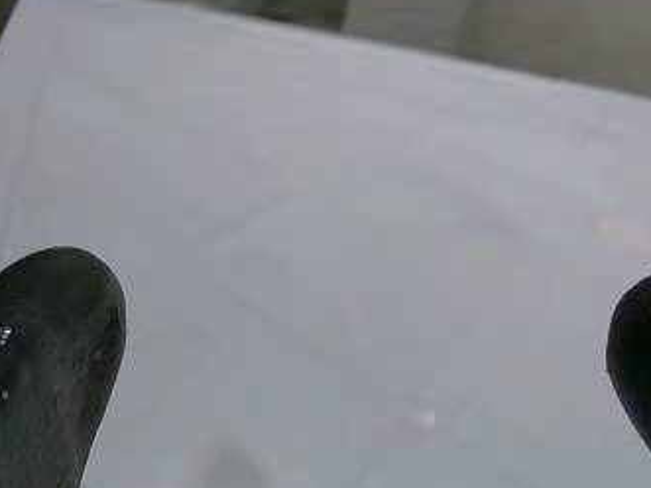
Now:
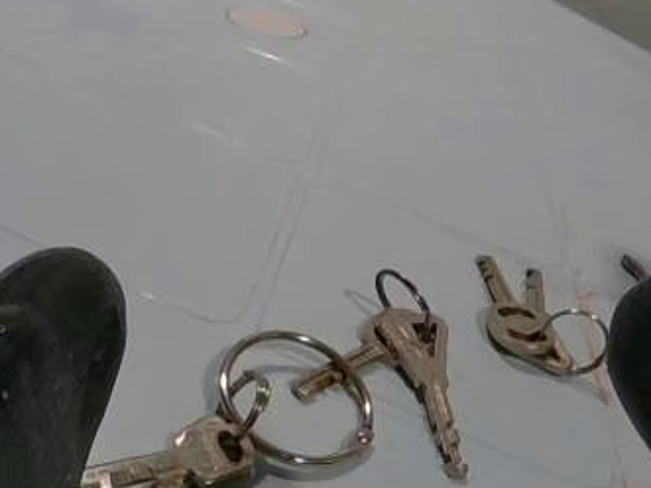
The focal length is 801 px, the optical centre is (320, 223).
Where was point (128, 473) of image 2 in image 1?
out of view
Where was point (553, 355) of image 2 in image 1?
out of view
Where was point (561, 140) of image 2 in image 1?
out of view
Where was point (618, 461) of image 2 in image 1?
out of view
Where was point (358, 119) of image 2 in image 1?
out of view
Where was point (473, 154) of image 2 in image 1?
out of view
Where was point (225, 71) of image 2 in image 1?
[609, 293]
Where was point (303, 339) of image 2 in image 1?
out of view
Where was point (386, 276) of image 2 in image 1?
out of view
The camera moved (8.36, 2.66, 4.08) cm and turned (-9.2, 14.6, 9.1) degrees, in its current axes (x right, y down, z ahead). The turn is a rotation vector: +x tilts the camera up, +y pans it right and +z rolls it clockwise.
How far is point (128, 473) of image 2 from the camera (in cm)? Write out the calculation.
In image 1: out of view, so can't triangulate
Depth by eye ≈ 16.8 cm
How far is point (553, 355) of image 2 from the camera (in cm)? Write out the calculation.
In image 1: out of view, so can't triangulate
Depth by eye ≈ 24.4 cm
